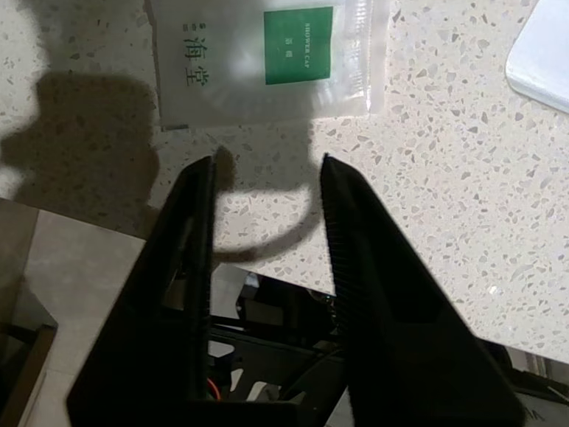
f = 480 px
the point at (379,74) z distance from camera: 213mm
range to the point at (153,163): 217mm
d(the point at (68,316), the point at (455,110)): 1220mm
range to the point at (68,316): 1215mm
Euclidean distance the point at (153,163) to the point at (334,141): 84mm
real distance the point at (461,82) to the point at (77,311): 1210mm
range to the point at (455,110): 229mm
the point at (461,82) z-depth: 224mm
